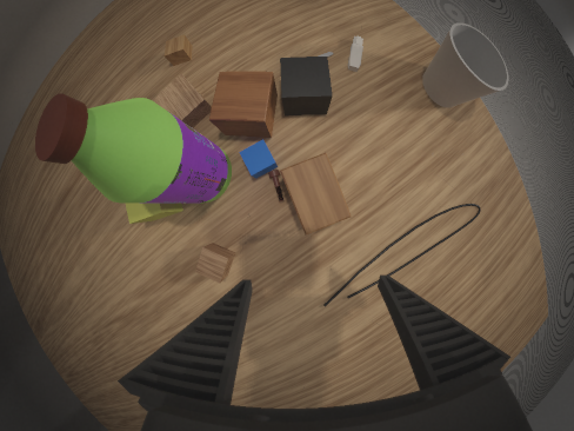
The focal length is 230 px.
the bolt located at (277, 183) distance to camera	22.9 cm
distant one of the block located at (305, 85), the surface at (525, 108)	the surface at (525, 108)
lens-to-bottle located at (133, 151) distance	9.4 cm
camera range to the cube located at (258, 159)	21.1 cm
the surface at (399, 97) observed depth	22.5 cm
